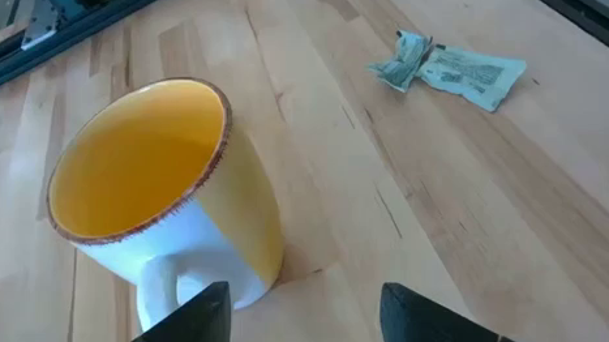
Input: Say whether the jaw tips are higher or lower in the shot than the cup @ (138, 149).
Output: lower
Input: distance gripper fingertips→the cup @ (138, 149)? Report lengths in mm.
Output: 131 mm
